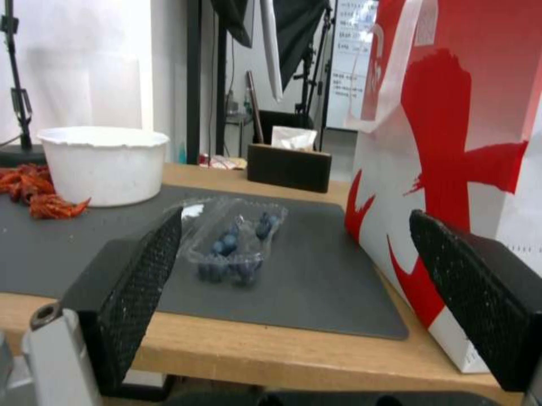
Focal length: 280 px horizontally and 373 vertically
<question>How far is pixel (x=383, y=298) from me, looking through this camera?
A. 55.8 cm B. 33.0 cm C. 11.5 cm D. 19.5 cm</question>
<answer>B. 33.0 cm</answer>
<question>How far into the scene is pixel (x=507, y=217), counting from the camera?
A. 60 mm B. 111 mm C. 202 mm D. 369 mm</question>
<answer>C. 202 mm</answer>
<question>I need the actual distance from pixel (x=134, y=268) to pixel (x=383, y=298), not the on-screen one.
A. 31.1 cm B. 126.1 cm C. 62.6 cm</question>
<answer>A. 31.1 cm</answer>
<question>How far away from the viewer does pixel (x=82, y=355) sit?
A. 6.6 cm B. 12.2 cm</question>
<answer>A. 6.6 cm</answer>
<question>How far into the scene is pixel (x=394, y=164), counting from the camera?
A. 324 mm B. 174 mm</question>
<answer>A. 324 mm</answer>
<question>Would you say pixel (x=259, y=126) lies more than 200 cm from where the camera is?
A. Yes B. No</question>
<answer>A. Yes</answer>
